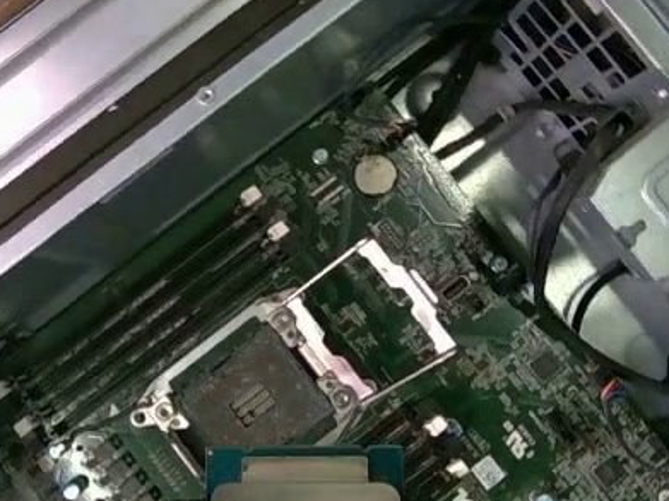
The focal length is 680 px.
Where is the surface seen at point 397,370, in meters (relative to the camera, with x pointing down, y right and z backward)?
(0.057, 0.030, -0.330)

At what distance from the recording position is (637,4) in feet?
0.88

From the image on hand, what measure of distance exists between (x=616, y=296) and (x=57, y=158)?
0.28 meters

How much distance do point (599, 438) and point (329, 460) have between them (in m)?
0.22

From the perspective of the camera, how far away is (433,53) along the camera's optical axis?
35.8 centimetres

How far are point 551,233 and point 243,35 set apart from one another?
16.1 cm

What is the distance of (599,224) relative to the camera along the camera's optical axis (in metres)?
0.27

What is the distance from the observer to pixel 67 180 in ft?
0.57

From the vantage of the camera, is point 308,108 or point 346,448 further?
point 308,108

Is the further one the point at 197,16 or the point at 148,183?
the point at 197,16

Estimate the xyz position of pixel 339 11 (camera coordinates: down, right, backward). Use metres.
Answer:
(-0.065, 0.001, -0.186)

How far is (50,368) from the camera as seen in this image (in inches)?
12.26

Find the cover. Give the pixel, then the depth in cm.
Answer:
(389,296), 33.3 cm

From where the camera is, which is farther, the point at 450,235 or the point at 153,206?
the point at 450,235

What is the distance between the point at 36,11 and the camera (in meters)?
0.34

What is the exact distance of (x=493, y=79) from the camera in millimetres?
363

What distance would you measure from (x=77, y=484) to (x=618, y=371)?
25.8 centimetres

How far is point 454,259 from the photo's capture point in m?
0.34
